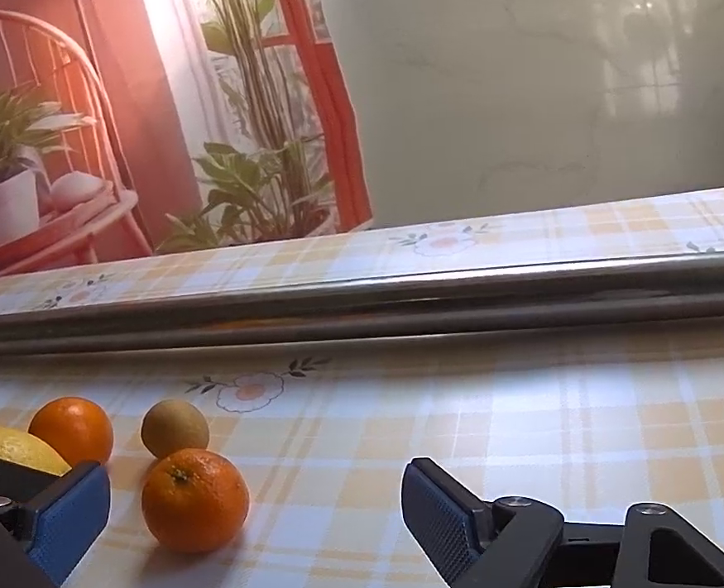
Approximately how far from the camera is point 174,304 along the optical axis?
0.307m

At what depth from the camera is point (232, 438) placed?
0.243 metres

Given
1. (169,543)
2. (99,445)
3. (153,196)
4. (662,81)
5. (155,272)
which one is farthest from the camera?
(662,81)

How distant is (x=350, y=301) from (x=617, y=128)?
1180 millimetres

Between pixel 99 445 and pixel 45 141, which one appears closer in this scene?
pixel 99 445

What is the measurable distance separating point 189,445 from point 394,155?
1190mm

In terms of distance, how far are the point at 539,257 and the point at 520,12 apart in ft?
3.413

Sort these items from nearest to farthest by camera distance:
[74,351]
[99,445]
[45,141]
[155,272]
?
[99,445], [74,351], [155,272], [45,141]

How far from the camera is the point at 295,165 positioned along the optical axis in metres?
1.111

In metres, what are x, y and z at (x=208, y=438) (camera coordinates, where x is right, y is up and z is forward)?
(-0.059, -0.057, 0.232)

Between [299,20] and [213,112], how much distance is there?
0.873 ft

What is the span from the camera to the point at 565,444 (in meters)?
0.203

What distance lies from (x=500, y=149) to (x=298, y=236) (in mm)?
505

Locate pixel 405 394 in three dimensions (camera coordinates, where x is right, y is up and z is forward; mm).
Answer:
(18, -40, 248)

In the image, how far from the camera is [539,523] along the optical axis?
0.292 feet

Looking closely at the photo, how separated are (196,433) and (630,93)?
4.180 feet

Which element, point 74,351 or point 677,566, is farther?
point 74,351

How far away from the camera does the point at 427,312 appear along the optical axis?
27.1cm

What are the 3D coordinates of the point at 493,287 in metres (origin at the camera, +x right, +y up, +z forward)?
(0.057, 0.003, 0.262)

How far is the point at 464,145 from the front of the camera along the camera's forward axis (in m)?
1.321

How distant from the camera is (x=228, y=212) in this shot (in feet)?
3.373

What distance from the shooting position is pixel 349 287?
0.282m

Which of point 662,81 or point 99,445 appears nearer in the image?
point 99,445
